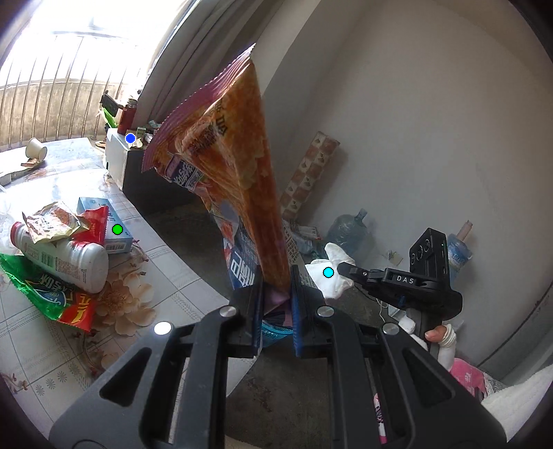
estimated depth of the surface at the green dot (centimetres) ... 26.4
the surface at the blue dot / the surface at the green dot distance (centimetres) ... 83.8
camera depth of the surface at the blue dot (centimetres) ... 80.8
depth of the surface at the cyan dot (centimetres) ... 31.0
